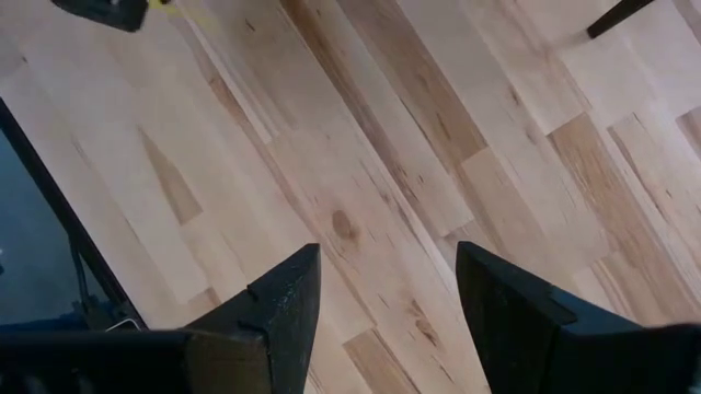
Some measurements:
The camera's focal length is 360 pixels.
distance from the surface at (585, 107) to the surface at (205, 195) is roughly 0.365 meters
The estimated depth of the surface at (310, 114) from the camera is 0.340 meters.
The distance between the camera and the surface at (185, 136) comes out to 0.363 meters.
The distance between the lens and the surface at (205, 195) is 0.365 meters.
